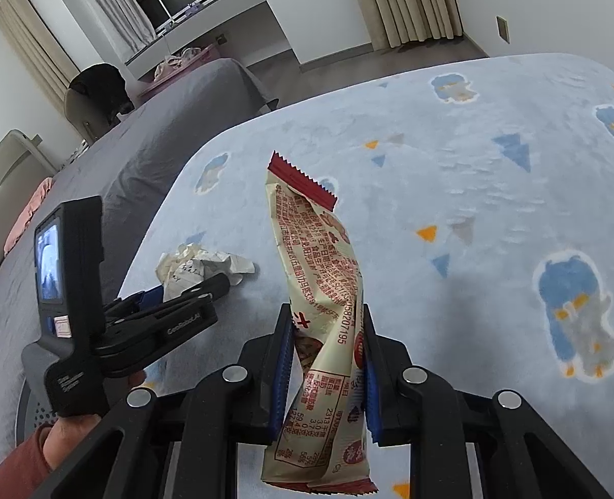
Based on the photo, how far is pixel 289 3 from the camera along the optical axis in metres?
1.450

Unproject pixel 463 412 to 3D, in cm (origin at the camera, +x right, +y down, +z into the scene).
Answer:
(4.0, 4.2, 6.5)

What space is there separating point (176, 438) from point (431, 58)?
1.724 m

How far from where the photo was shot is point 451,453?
49 millimetres

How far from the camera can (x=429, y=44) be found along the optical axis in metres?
1.404

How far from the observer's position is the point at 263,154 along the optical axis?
0.391 m

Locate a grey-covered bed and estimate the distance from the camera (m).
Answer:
(153, 141), 0.728 m

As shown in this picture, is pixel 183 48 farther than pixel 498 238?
Yes

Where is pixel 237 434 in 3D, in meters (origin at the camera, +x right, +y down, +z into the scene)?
(-0.018, 0.046, 0.067)

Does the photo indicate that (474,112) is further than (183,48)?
No

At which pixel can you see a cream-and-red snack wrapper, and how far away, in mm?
[316,283], 109 mm

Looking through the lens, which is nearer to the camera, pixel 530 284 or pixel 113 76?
pixel 530 284

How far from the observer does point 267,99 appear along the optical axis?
110.4cm

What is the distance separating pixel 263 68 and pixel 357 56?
97.6cm

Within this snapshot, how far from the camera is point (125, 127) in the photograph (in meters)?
1.038

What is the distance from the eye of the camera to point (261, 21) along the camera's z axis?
1.974 meters

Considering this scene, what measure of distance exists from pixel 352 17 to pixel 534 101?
1.721 metres

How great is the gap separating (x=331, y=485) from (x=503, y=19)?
1248mm

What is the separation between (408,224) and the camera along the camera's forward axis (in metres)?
0.230
